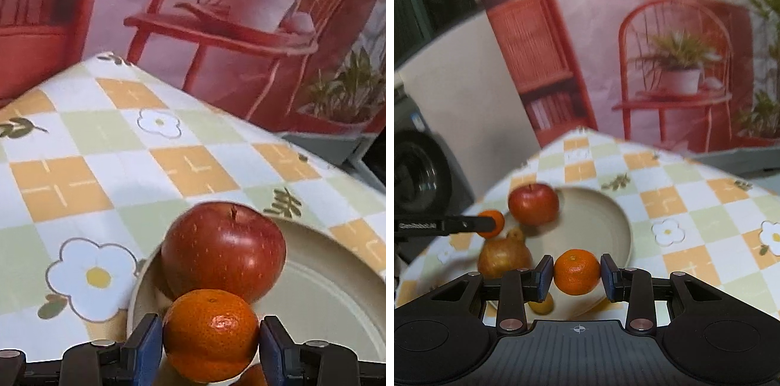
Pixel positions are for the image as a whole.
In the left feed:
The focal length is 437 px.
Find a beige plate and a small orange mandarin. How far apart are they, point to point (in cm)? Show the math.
Beige plate: at (339, 288), depth ≈ 29.0 cm
Small orange mandarin: at (211, 334), depth ≈ 14.5 cm
Difference across the image ≈ 9.0 cm
Depth difference = 29.0 - 14.5 = 14.5 cm
Distance = √(difference across the image² + depth difference²) = √(9.0² + 14.5²) = 17.1 cm
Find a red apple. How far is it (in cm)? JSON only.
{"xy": [224, 250], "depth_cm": 20.3}
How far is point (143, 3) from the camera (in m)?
0.594
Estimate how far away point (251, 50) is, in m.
0.785
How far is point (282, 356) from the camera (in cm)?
11.2
